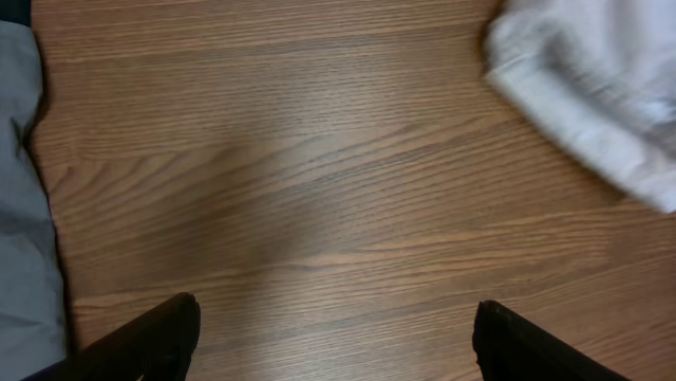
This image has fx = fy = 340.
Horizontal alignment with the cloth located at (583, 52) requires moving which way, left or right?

right

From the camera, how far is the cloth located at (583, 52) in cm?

33.2 cm

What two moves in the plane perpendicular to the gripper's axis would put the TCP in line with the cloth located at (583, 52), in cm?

right 23.8 cm, up 4.8 cm

